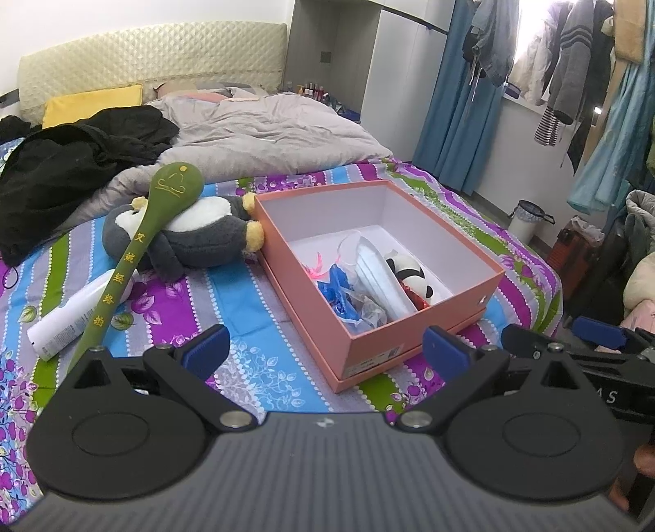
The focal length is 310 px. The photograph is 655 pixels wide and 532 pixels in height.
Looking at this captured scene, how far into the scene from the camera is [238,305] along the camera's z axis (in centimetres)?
48.4

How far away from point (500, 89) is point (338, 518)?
8.195 feet

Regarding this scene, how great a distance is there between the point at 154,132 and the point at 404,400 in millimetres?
1008

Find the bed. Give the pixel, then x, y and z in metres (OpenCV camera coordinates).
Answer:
[254,311], at (-0.117, 0.087, 0.479)

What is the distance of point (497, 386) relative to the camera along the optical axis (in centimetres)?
7.8

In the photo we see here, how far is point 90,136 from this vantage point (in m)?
0.543

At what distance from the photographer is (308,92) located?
6.542 ft

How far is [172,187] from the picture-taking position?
0.475 meters

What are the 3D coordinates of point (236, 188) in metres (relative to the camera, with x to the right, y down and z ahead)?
(-0.234, -0.177, 0.750)

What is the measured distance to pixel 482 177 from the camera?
2.280 metres

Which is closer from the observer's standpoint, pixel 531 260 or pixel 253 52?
pixel 531 260

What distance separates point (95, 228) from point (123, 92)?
52.86 inches

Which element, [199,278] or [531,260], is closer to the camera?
[199,278]

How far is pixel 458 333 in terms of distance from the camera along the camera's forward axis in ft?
1.574

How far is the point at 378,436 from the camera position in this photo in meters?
0.054

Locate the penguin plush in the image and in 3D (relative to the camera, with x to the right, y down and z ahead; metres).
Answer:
[193, 237], at (-0.219, -0.032, 0.467)

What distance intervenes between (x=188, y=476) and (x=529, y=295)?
76.1cm

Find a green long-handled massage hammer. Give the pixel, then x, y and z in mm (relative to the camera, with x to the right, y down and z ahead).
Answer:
(135, 258), at (-298, 2, 411)

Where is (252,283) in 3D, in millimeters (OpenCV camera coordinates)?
(-131, 45, 525)

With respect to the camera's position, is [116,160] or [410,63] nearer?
[116,160]

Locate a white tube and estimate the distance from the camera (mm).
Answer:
(74, 317), 345 mm
